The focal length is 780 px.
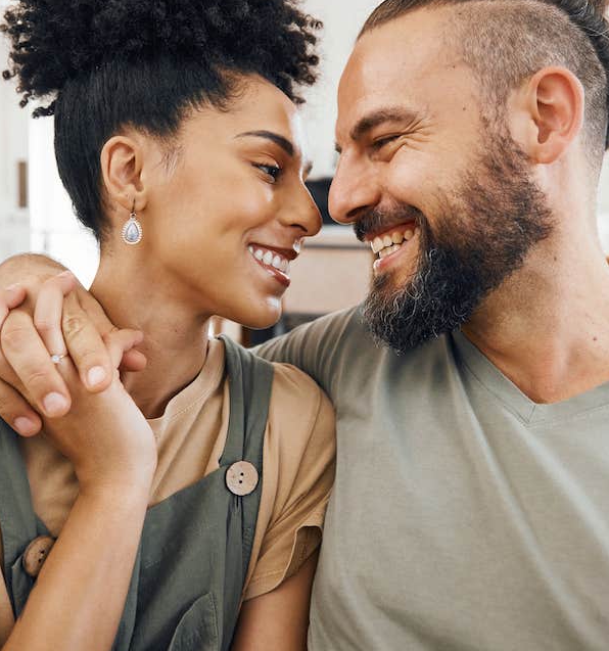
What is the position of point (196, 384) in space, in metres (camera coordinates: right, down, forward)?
(-0.16, 0.09, 1.20)

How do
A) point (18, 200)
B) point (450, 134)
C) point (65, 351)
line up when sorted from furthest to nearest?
point (18, 200) → point (450, 134) → point (65, 351)

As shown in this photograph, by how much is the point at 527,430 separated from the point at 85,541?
58 cm

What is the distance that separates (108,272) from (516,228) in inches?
25.6

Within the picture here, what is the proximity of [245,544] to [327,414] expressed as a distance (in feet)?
0.80

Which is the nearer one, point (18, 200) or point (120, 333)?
point (120, 333)

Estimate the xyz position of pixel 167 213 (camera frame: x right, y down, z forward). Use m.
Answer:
(-0.21, -0.17, 1.19)

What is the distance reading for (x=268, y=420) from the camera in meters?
1.18

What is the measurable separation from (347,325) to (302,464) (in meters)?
0.29

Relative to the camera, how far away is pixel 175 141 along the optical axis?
3.88 ft

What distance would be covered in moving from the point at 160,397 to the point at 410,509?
1.41 feet

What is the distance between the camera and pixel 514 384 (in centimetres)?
115

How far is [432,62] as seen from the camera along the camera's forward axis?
3.87 ft

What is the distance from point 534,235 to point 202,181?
0.52m

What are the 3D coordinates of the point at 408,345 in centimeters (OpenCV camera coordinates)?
(16, 3, 120)

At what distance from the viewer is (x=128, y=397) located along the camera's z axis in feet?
3.37

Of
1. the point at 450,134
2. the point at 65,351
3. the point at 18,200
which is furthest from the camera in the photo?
the point at 18,200

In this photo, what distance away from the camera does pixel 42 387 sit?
0.94 metres

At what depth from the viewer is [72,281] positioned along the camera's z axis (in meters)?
1.09

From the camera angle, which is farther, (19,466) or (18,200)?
(18,200)

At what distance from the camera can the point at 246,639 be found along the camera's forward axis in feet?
3.69

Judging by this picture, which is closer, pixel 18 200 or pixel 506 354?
pixel 506 354

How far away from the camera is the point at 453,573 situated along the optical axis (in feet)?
3.25
